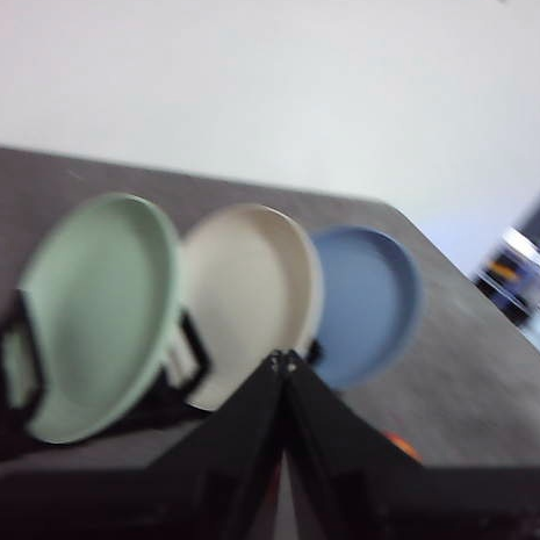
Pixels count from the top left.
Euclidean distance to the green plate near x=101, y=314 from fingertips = 34.3 centimetres.
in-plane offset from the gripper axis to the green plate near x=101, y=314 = 15.1 centimetres left and 12.3 centimetres down.
